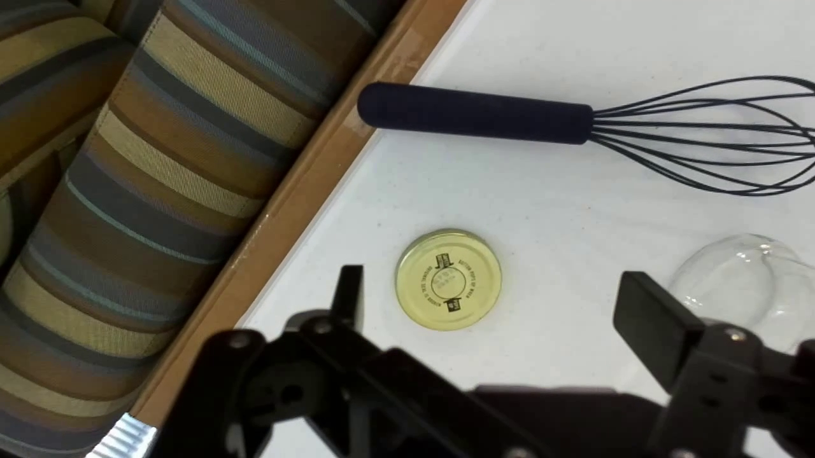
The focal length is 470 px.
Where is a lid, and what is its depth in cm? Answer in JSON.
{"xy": [448, 269], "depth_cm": 28.1}
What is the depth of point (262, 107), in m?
0.29
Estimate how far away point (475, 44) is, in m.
0.25
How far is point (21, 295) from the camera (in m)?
0.34
